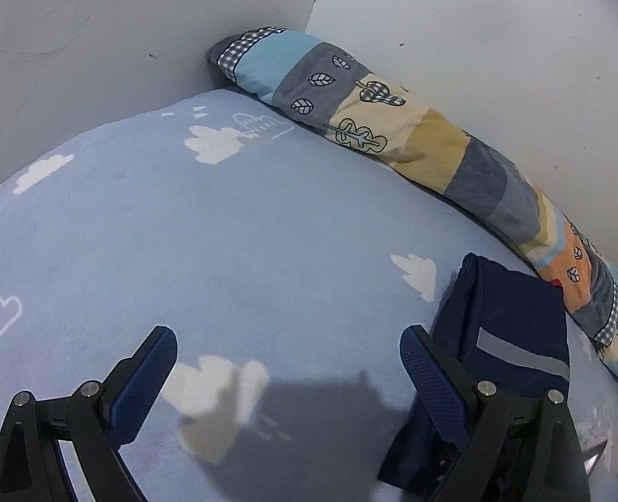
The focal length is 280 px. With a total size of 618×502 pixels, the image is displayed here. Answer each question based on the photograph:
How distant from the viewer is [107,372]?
160 mm

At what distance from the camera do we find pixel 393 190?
0.479 meters

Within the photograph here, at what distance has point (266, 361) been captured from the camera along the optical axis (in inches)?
8.48

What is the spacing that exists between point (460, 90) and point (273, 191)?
2.659ft

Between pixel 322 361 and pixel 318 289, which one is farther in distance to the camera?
pixel 318 289

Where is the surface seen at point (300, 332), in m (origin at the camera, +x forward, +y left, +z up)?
(0.244, 0.007, -0.072)

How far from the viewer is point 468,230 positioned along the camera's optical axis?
0.487 meters

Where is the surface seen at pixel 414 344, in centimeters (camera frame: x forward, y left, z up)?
(9.7, -4.0, -3.5)

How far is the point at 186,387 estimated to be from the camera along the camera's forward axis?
0.179 meters

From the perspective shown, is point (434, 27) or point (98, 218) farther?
point (434, 27)

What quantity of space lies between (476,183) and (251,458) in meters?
0.539

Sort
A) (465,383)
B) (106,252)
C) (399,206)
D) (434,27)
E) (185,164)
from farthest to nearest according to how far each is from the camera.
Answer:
(434,27) > (399,206) > (185,164) > (106,252) > (465,383)

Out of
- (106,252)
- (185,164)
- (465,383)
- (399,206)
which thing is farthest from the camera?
(399,206)

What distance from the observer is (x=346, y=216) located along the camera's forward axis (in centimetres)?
38.3

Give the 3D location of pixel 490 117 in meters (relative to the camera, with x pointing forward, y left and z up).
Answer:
(0.741, -0.625, 0.446)

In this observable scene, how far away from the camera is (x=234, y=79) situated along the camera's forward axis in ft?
1.802

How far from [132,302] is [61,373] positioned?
93 millimetres

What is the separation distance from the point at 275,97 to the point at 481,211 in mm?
473

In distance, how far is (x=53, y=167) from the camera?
0.267 meters

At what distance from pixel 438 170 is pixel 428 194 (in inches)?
2.23

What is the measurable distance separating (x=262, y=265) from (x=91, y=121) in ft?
1.403

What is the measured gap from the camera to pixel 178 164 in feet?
1.133

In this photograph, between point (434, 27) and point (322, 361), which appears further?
point (434, 27)
